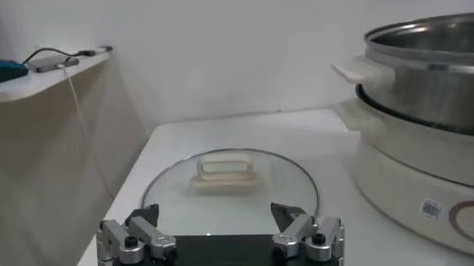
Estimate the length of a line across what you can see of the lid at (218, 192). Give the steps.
Physical size ≈ 28.4 cm
Edges: (145, 192), (317, 192)
Size in the image = 317 - 145 = 172 px
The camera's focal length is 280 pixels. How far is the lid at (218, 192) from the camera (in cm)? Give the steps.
Distance = focal length × physical size / size in the image = 280 × 28.4 / 172 = 46.2 cm
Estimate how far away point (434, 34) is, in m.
0.42
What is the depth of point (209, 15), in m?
0.67
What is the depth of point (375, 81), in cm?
30.6
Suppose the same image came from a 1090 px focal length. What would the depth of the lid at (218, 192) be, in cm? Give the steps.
Distance = focal length × physical size / size in the image = 1090 × 28.4 / 172 = 180.0 cm
